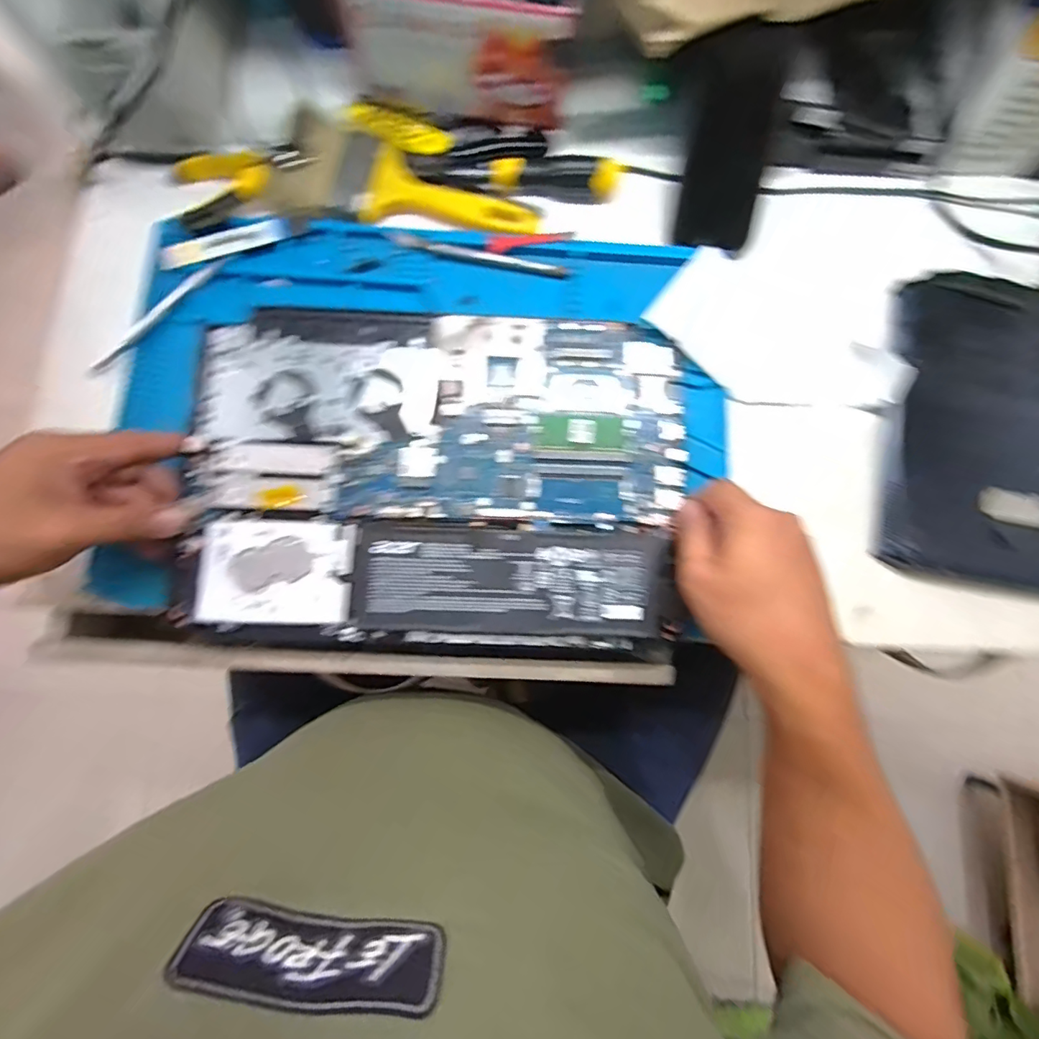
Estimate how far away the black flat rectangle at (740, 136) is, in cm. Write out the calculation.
Opposite edges: (752, 21), (716, 248)
True size parallel to the image plane: about 18.2 cm
Size in pixels = sqrt((752 - 716)^2 + (248 - 21)^2) = 230 px
Focal length: about 510 px
Depth = focal length * true size / size in pixels = 510 * 18.2 / 230 = 40.4 cm
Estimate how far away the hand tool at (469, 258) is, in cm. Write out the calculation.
Opposite edges: (389, 238), (568, 276)
True size parallel to the image plane: about 15.2 cm
Size in pixels = sqrt((568 - 389)^2 + (276 - 238)^2) = 183 px
Depth = focal length * true size / size in pixels = 510 * 15.2 / 183 = 42.4 cm
